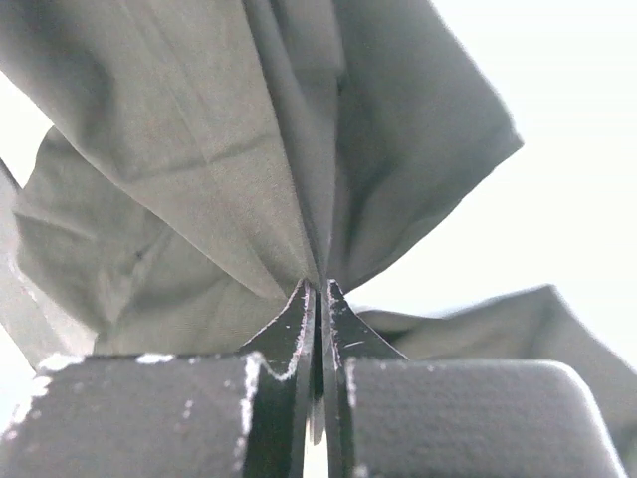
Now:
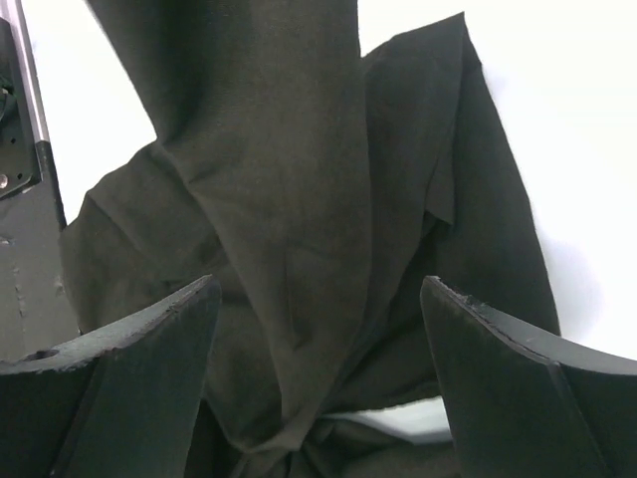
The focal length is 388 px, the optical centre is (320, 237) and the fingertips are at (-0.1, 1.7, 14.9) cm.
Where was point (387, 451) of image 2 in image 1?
[419, 328]
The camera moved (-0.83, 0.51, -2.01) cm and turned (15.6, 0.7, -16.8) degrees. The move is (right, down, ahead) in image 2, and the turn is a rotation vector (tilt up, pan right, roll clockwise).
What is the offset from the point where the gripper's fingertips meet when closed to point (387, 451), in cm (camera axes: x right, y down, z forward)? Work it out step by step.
In image 1: (419, 328)
Lens distortion: small, but the parallax is too slight for a reliable depth
Depth ~ 24.6 cm
Right of the camera ~ 4.3 cm
Down from the camera ~ 13.8 cm
Offset = (right, down, depth) - fingertips = (4.3, 13.8, 24.6) - (-0.1, 1.7, 14.9) = (4.4, 12.1, 9.7) cm
Would closing now pinch that exact spot? no
